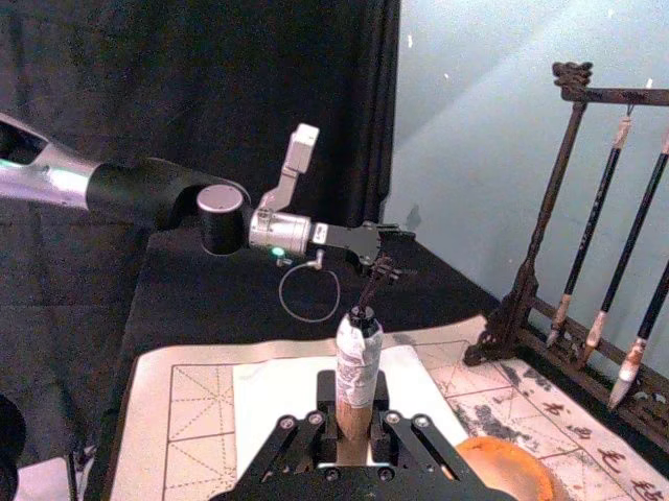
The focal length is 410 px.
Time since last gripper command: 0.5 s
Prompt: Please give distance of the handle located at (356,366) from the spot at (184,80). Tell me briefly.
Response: The distance is about 96.6 cm.

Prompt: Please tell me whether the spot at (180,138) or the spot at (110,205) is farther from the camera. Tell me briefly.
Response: That's the spot at (180,138).

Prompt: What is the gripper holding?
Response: It is holding an upright cylindrical object with a whitish wrapping and a dark top.

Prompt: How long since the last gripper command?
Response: 0.5 s

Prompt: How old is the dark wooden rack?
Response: The photo can't tell.

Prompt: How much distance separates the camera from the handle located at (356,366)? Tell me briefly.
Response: The camera is 12.4 cm from the handle located at (356,366).

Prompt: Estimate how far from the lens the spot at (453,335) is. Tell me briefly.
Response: Around 60.8 cm.

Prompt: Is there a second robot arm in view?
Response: Yes, there is.

